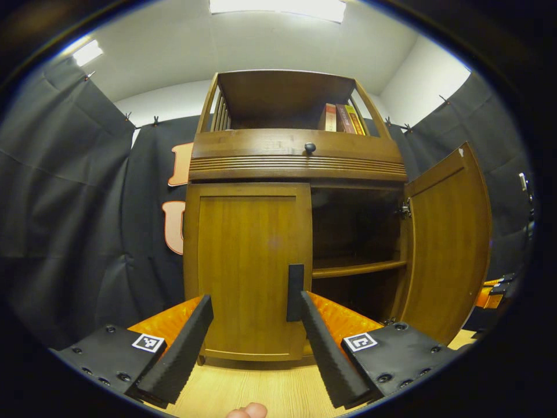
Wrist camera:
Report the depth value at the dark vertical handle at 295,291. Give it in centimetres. The camera sees the dark vertical handle at 295,291 at a depth of 33.1 cm.
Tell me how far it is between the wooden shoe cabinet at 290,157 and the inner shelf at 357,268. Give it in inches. The straight-line distance between the wooden shoe cabinet at 290,157 and the inner shelf at 357,268 is 13.2 in.
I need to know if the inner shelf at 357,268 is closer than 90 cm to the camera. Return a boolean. True
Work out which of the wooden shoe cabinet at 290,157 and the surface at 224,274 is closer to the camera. Comparing the wooden shoe cabinet at 290,157 with the surface at 224,274, the nearer to the camera is the surface at 224,274.
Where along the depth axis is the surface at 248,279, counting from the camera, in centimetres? In camera coordinates, the surface at 248,279 has a depth of 36.1 cm.
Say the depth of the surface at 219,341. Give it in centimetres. The z-distance from the camera to the surface at 219,341 is 32.1 cm.
